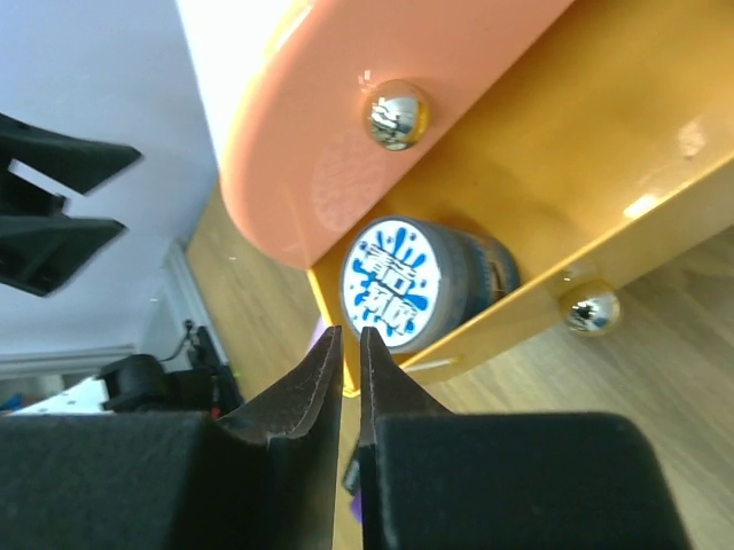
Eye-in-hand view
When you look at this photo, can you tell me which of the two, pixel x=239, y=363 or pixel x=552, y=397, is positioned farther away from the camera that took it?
It would be pixel x=239, y=363.
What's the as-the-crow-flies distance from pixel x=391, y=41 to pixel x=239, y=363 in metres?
Straight line: 0.561 m.
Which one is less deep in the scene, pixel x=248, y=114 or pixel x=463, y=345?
Pixel x=248, y=114 is the nearer one.
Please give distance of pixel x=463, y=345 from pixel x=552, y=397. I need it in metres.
Looks like 0.161 m.
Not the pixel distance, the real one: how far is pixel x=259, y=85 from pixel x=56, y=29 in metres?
I get 0.544 m.
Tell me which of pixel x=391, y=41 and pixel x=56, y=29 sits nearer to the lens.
I'd say pixel x=391, y=41.
